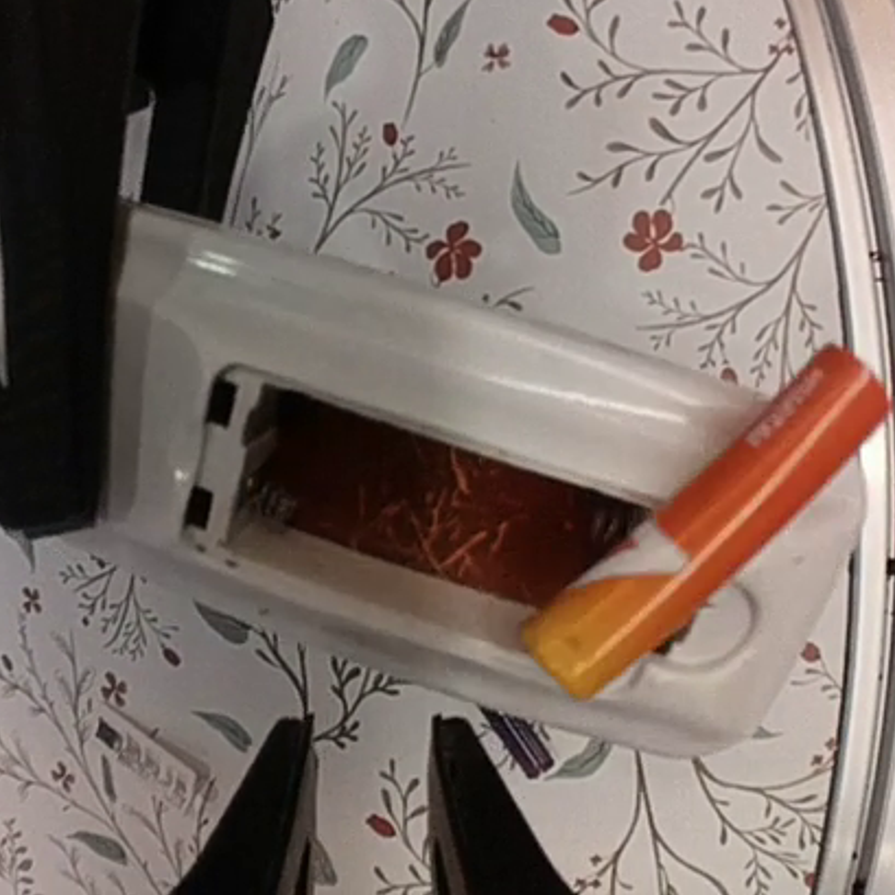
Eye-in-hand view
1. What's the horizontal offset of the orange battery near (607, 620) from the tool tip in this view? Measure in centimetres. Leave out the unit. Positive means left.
-2.4
